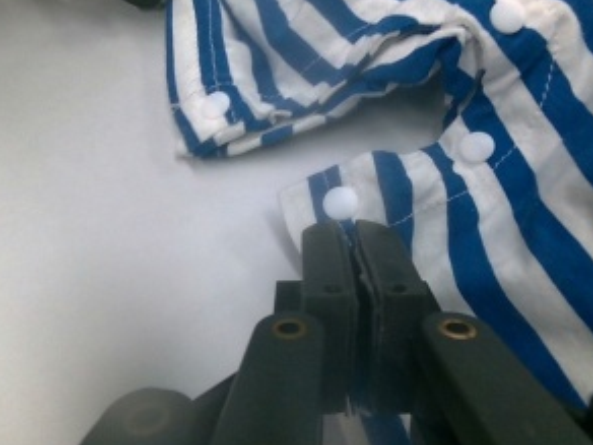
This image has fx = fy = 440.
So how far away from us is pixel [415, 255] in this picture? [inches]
4.1 in
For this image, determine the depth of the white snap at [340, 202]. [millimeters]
106 mm
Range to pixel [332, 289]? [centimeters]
7.5 cm
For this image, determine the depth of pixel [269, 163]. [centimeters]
13.2 cm
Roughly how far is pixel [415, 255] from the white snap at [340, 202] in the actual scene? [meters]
0.022 m
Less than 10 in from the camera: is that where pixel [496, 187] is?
yep
